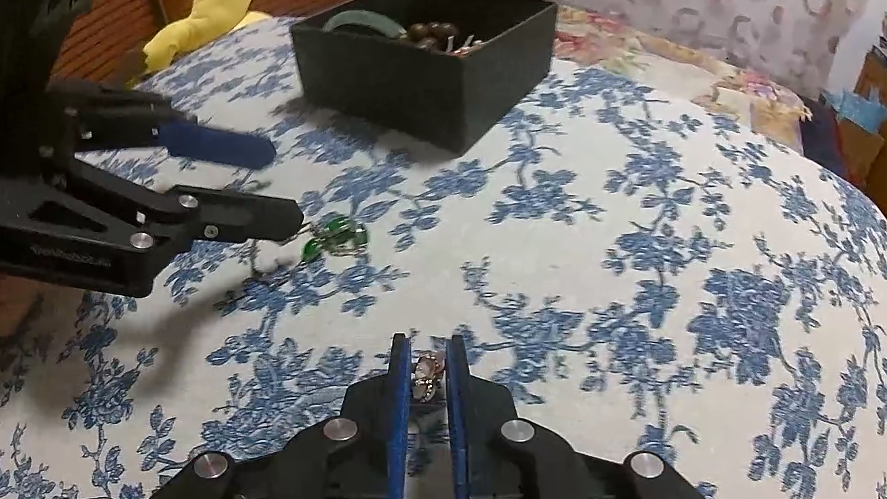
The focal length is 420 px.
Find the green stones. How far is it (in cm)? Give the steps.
Pixel: (336, 235)
Opposite edges: (306, 241), (367, 229)
Apparent size = √((367 - 306)² + (241 - 229)²) = 62 px
Real size ≈ 2.8 cm
Distance from the camera = focal length · real size / apparent size = 420 · 2.8 / 62 = 19.0 cm
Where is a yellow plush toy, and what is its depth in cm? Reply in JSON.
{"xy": [206, 12], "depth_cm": 53.8}
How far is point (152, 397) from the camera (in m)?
0.132
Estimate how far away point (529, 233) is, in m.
0.181
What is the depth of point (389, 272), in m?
0.169
